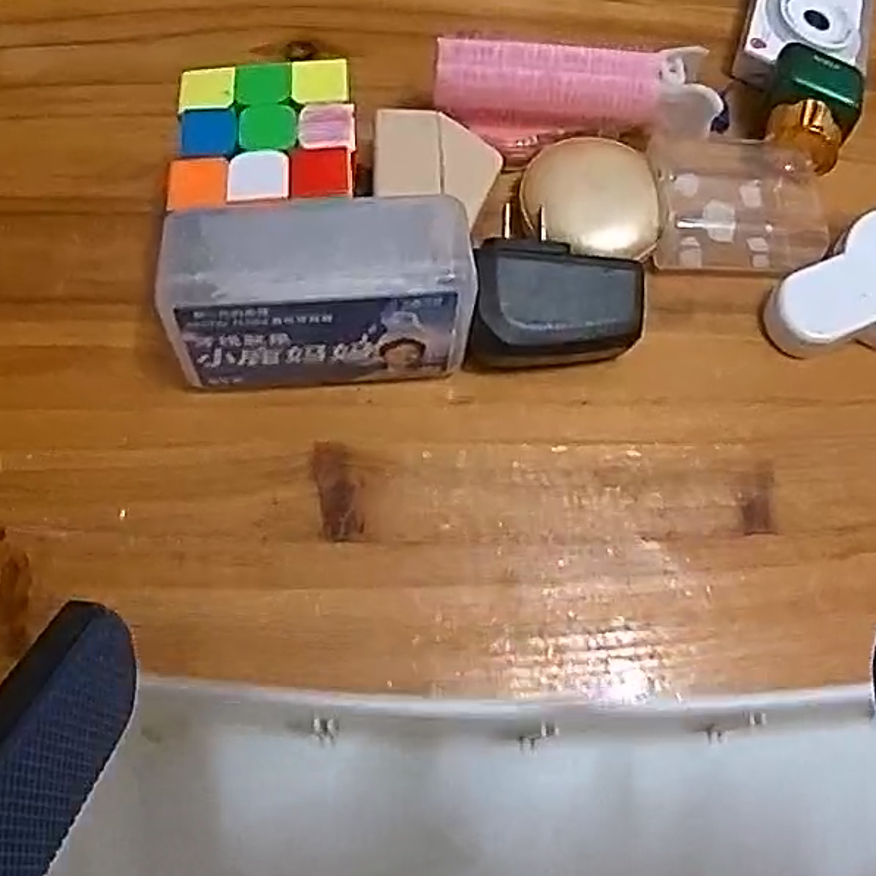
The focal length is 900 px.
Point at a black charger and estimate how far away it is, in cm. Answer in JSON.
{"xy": [556, 305], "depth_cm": 28.1}
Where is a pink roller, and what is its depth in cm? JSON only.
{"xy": [546, 81], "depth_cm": 30.1}
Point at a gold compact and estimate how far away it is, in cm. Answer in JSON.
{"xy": [590, 213], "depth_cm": 30.3}
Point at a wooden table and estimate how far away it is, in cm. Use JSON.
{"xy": [495, 518], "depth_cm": 27.6}
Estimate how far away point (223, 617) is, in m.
0.253
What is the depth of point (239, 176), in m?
0.250
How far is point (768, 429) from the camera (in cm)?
30.1
